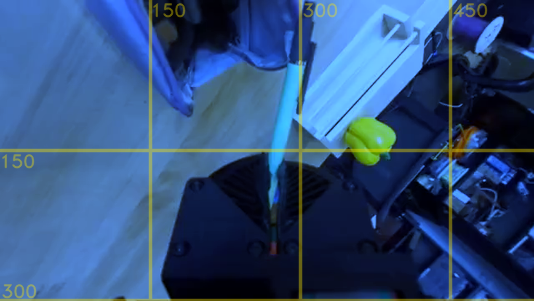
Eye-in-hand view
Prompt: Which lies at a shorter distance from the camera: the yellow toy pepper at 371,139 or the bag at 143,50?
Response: the bag

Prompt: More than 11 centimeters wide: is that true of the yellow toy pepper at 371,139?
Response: no

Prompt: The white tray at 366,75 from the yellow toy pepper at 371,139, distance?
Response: 8.8 centimeters

